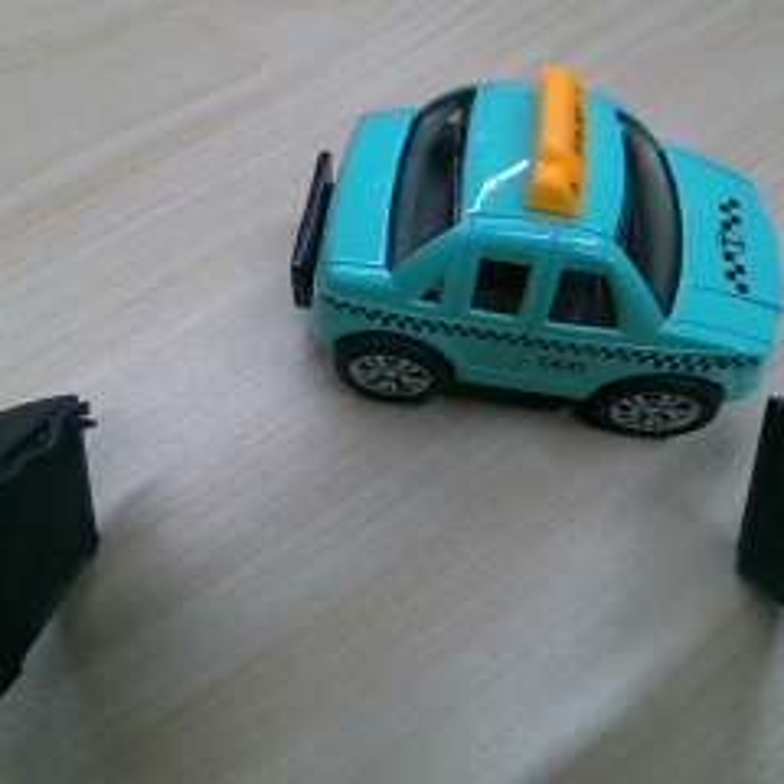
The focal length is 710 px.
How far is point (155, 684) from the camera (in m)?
0.09
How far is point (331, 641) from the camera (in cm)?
9.4
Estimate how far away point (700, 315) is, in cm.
9.1
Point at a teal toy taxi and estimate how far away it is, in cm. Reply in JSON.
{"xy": [543, 259], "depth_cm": 8.7}
